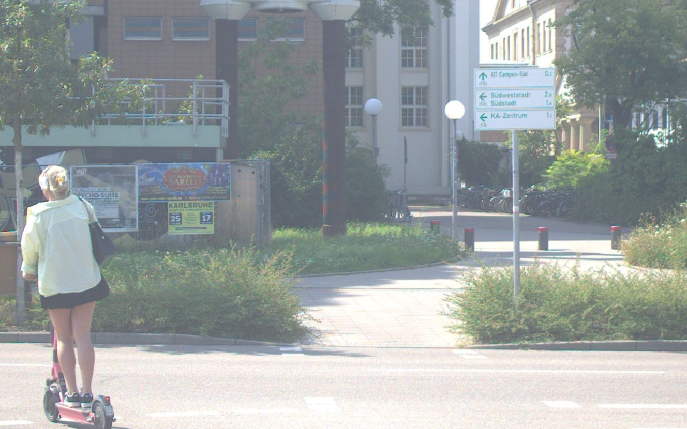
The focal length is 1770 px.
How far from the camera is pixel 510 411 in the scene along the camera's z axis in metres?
14.3

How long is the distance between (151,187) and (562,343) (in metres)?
13.0

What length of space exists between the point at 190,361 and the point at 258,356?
0.93m

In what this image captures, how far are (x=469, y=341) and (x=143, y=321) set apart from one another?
13.5ft

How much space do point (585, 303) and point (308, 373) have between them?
5.02m

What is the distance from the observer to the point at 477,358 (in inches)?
776

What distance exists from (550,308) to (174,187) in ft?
40.3

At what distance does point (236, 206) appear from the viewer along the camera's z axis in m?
33.8

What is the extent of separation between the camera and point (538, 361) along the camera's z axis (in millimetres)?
19451

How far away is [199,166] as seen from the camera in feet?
106

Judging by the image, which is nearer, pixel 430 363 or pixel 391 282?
pixel 430 363

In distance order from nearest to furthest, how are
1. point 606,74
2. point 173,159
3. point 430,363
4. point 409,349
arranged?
1. point 430,363
2. point 409,349
3. point 173,159
4. point 606,74

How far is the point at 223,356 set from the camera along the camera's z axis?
19.8m

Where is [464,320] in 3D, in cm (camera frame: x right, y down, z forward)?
(161, 141, 2358)

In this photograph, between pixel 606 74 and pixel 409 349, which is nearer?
pixel 409 349

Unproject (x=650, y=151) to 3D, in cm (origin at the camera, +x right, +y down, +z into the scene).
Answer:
(976, -198, 5623)

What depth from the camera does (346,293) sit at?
27.3m

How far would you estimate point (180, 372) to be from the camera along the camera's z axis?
1789cm

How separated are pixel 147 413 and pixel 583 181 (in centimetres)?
5683

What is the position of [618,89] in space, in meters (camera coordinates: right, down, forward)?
(9.29, -4.19, 59.83)

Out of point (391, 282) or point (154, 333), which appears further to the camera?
point (391, 282)

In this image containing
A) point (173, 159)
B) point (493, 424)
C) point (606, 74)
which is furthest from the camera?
point (606, 74)

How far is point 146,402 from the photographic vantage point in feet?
49.2
